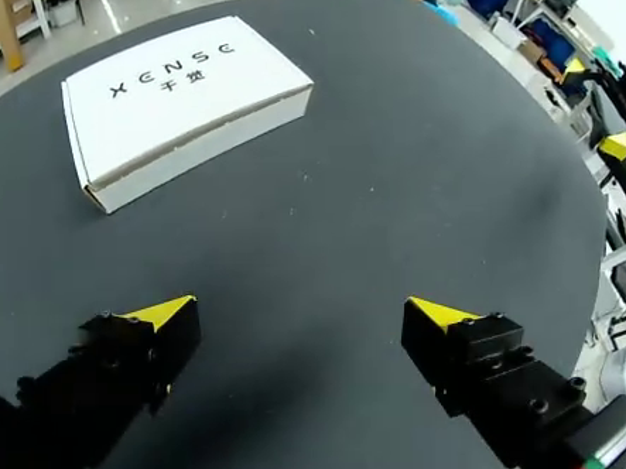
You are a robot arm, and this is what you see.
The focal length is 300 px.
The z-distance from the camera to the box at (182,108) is 7 inches.
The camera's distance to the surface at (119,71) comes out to 7 inches.
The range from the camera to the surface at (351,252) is 9 inches.
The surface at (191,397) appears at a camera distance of 6 inches.
